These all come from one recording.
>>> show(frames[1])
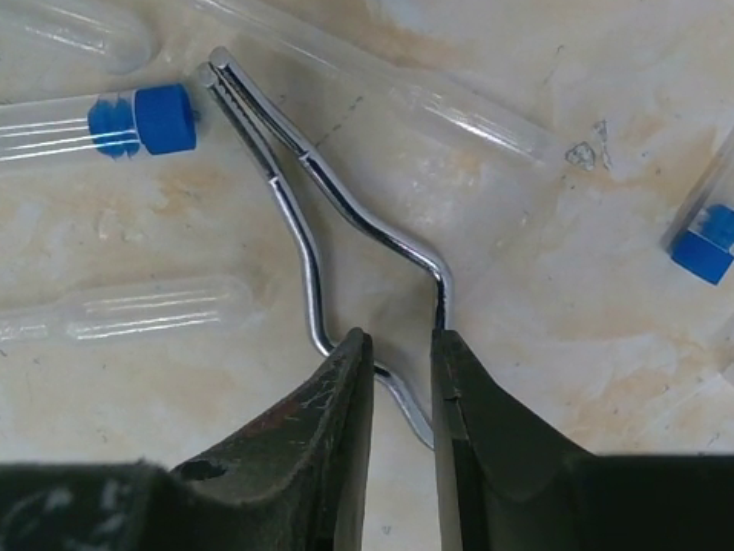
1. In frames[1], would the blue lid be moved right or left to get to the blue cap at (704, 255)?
right
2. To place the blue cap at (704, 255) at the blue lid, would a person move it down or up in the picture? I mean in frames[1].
up
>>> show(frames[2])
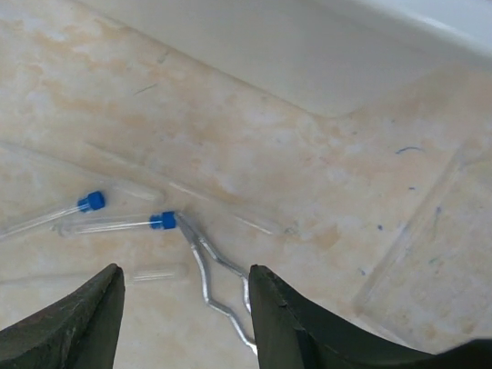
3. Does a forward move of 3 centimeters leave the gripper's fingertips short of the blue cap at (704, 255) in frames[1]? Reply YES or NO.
NO
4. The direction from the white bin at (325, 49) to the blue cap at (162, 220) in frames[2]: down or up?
down
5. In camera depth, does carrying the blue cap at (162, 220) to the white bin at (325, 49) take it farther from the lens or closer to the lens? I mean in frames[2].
closer
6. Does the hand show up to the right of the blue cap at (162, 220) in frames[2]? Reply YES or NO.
YES
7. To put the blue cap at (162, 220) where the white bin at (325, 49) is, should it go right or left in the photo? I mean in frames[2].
right
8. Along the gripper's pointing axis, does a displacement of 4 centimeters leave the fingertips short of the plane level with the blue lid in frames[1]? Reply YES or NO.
NO
